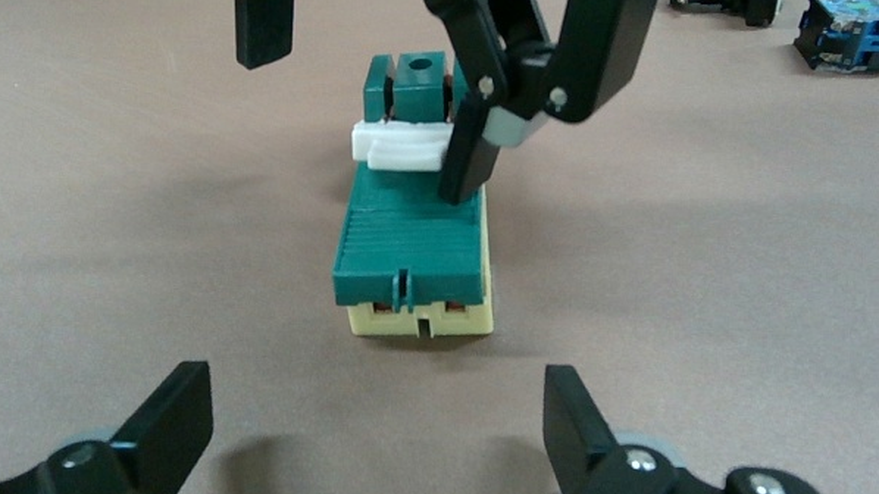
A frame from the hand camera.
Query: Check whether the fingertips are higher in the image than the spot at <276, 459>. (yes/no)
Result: Yes
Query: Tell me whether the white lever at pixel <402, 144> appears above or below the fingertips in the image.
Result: Above
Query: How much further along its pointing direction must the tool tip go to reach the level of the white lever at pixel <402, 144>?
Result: 24 millimetres
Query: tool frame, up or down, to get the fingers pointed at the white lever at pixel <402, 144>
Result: Up
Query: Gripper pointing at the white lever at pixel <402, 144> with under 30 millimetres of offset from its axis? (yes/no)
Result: No
